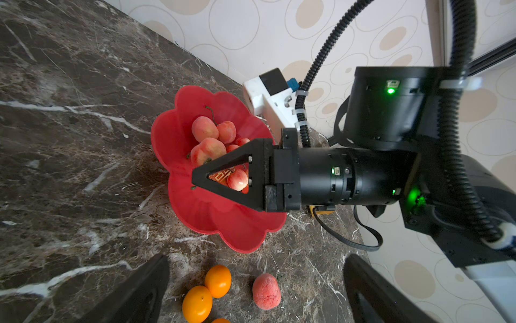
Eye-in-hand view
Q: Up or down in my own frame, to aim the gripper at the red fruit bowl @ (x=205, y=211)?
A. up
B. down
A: B. down
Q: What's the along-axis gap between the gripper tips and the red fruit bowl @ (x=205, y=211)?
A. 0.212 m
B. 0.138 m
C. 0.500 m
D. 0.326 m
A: B. 0.138 m
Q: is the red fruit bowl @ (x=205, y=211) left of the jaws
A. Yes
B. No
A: A. Yes
